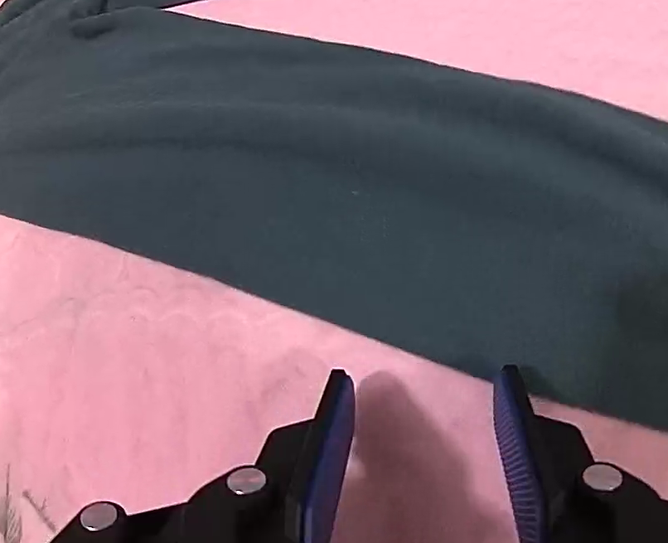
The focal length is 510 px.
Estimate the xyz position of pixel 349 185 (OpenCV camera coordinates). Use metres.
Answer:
(0.005, -0.029, 0.169)

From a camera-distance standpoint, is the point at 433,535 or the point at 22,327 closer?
the point at 433,535

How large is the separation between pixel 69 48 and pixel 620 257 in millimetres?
341

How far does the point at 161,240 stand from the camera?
0.606 ft

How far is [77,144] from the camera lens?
0.231 metres

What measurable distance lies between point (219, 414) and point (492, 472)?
7.8 cm

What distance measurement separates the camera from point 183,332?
0.532 feet

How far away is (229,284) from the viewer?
0.166 meters

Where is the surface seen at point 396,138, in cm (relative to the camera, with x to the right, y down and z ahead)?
(2.1, -4.6, 17.2)

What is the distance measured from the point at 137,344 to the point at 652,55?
0.224 m

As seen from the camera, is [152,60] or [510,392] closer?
[510,392]

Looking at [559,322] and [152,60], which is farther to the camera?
[152,60]

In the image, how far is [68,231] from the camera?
0.207 m

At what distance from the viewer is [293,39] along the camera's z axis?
221 mm

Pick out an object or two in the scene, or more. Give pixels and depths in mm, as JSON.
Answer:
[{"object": "pants", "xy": [433, 204], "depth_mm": 155}]

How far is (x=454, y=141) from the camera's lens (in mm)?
164

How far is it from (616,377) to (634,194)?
0.059 metres

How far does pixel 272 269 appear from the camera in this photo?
0.163m
